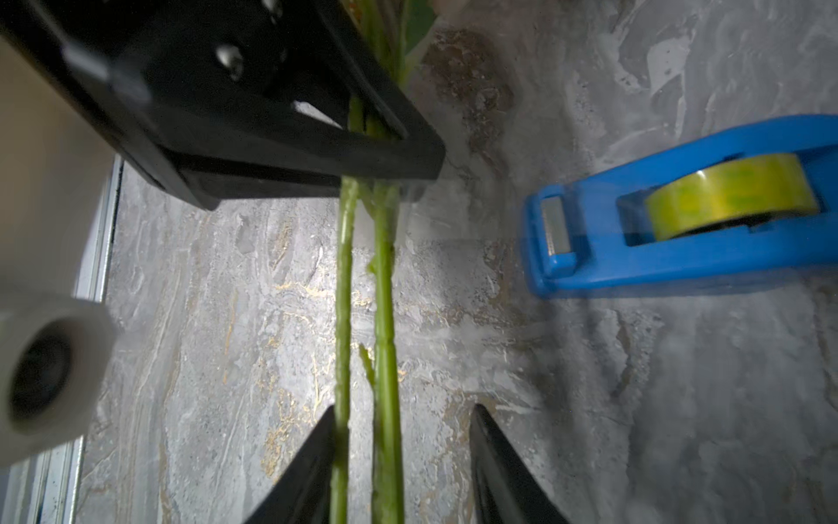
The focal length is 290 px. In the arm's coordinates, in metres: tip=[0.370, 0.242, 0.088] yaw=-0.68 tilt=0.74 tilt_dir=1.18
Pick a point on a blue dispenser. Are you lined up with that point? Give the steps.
Blue dispenser: at (679, 212)
Spot straight below the gripper: (408, 424)
Gap right in the image ≈ 0.101 m
Gap up in the image ≈ 0.069 m
Image right, in the arm's axes = (cos(yaw), sin(yaw)) = (cos(-0.68), sin(-0.68)) = (0.778, -0.629)
Image up, in the arm's axes = (-sin(yaw), cos(yaw)) = (0.629, 0.778)
Move = gap right × image right + gap up × image up = 0.101 × (0.778, -0.629) + 0.069 × (0.629, 0.778) = (0.122, -0.010) m
Goal = tip + move = (0.370, 0.242) + (0.122, -0.010) = (0.492, 0.232) m
Length of the move = √(0.122² + (-0.010)²) = 0.122 m
Lined up (within 0.02 m)? 0.122 ≥ 0.02, so no
